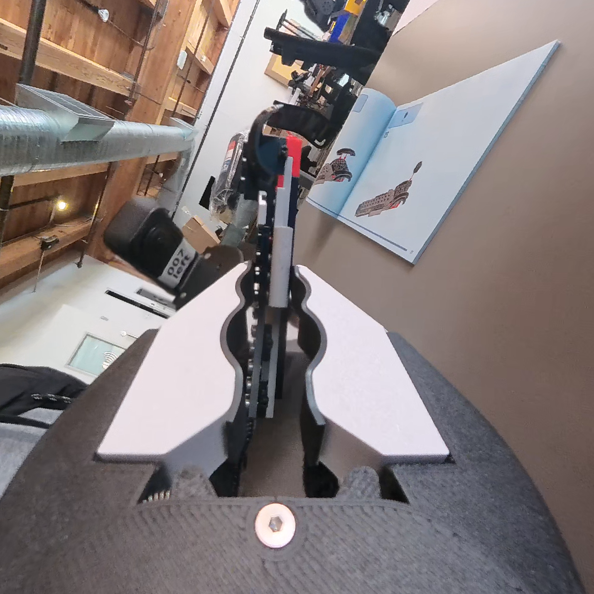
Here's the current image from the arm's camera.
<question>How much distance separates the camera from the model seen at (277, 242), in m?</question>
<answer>The model seen at (277, 242) sits 0.13 m from the camera.</answer>
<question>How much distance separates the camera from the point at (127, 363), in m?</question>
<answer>The point at (127, 363) sits 0.08 m from the camera.</answer>
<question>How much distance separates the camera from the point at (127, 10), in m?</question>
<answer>The point at (127, 10) sits 4.36 m from the camera.</answer>
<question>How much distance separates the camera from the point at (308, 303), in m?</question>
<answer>The point at (308, 303) sits 0.11 m from the camera.</answer>
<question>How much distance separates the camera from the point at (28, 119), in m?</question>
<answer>The point at (28, 119) sits 2.32 m from the camera.</answer>
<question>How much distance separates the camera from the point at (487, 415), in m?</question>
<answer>The point at (487, 415) sits 0.12 m from the camera.</answer>
